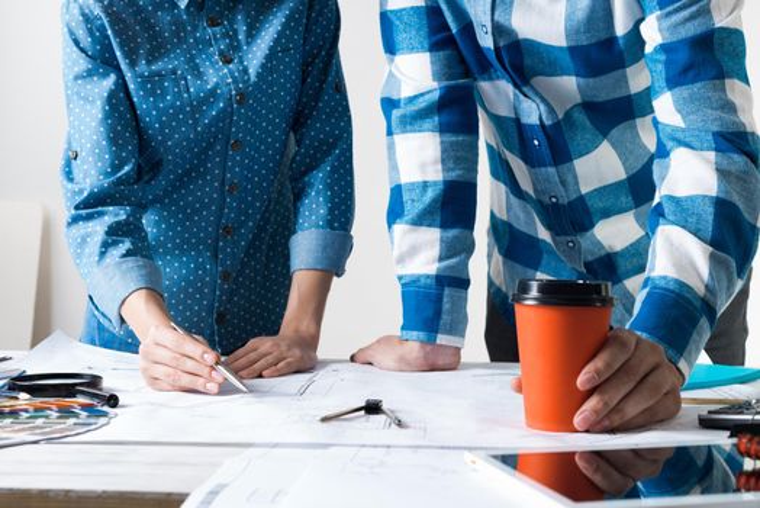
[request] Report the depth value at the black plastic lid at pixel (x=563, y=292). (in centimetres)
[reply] Approximately 136.8 centimetres.
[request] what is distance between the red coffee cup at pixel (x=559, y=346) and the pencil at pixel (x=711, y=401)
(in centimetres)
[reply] About 28.1 centimetres, straight-line.
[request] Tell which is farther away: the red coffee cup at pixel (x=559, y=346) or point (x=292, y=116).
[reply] Point (x=292, y=116).
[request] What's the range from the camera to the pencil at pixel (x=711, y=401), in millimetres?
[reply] The depth is 1589 millimetres.
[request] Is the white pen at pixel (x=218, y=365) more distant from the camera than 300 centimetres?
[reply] No.
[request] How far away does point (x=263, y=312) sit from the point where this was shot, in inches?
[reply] 82.0 inches.
